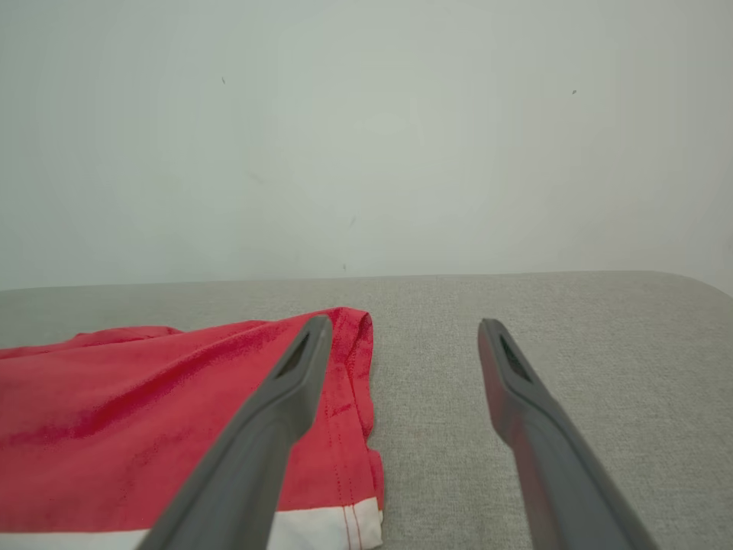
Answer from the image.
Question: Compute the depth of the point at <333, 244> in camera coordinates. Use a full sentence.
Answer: The distance between the lens and the point at <333, 244> is 72.6 cm.

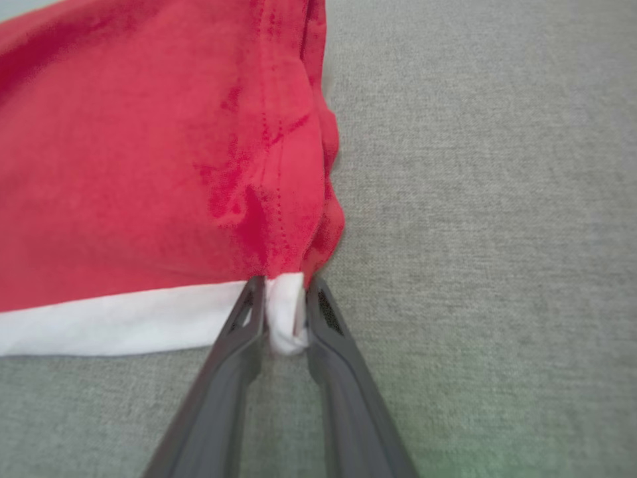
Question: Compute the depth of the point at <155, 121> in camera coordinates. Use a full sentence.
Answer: The distance between the lens and the point at <155, 121> is 10.9 cm.

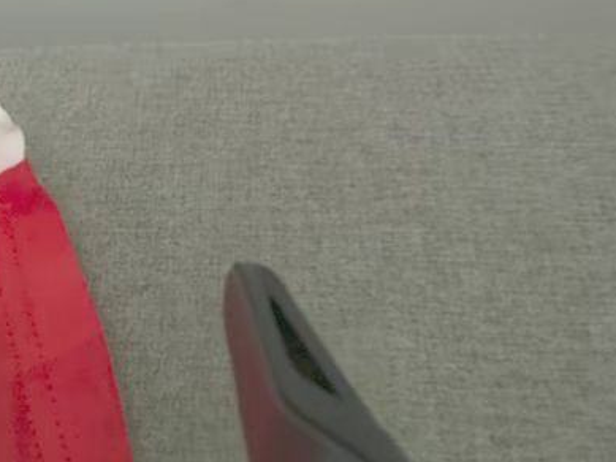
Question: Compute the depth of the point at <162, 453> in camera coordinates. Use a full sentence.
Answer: The distance between the lens and the point at <162, 453> is 14.0 cm.

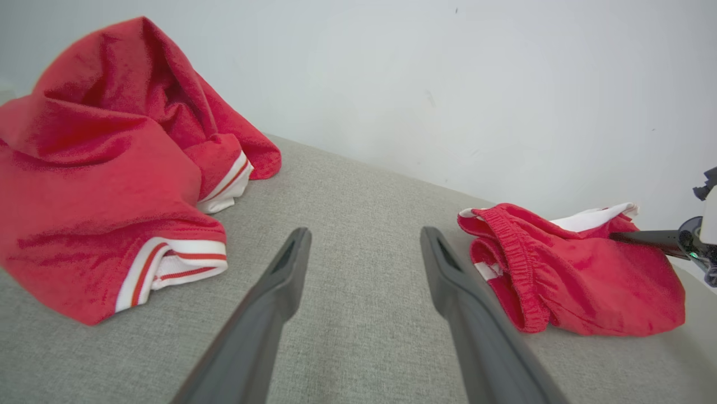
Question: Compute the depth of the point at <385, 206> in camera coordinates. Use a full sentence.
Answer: The distance between the lens and the point at <385, 206> is 31.5 cm.

